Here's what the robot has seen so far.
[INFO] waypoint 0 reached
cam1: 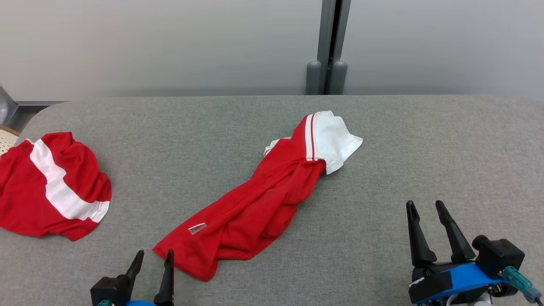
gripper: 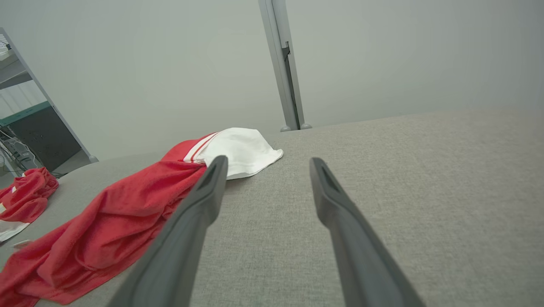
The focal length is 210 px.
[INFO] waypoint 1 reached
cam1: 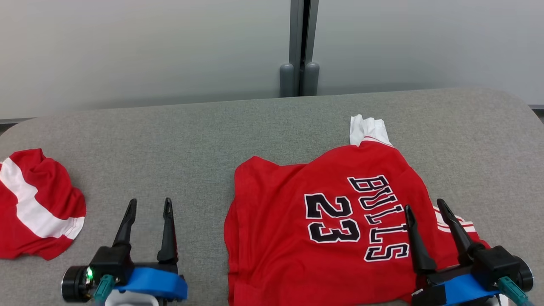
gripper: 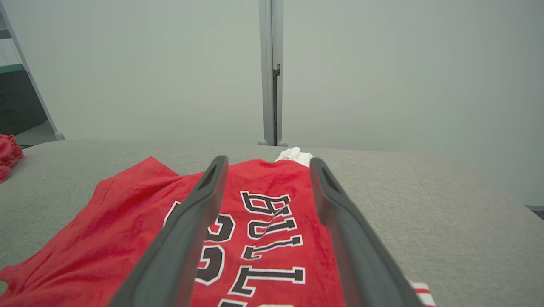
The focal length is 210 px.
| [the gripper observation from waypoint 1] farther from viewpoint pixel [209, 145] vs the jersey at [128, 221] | pixel [209, 145] |
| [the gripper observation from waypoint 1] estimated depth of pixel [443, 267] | 196 mm |
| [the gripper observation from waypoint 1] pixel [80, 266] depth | 195 mm |
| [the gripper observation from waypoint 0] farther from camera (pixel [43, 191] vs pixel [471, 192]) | pixel [43, 191] |
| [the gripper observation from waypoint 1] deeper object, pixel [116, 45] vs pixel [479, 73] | pixel [116, 45] |
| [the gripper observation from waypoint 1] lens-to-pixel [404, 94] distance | 612 mm |
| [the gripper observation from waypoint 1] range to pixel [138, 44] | 678 mm |
